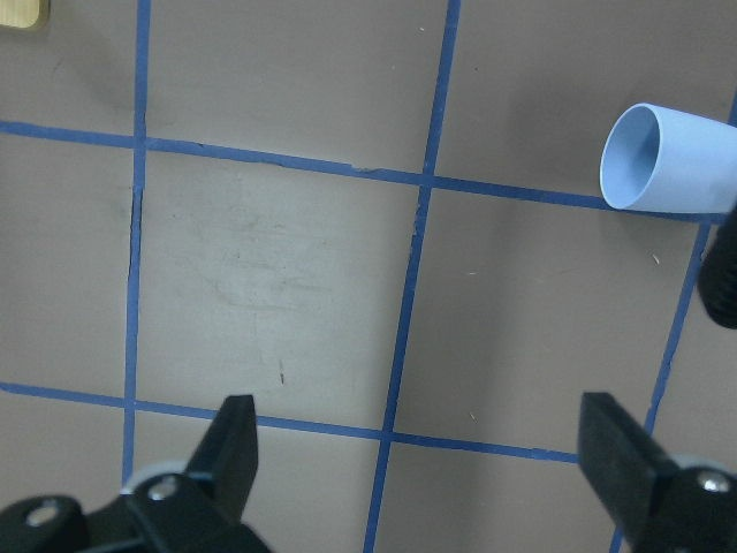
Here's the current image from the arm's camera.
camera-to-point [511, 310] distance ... 0.474 meters.
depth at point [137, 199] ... 0.454 meters.
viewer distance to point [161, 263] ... 0.466 meters.
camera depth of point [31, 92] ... 0.435 meters.
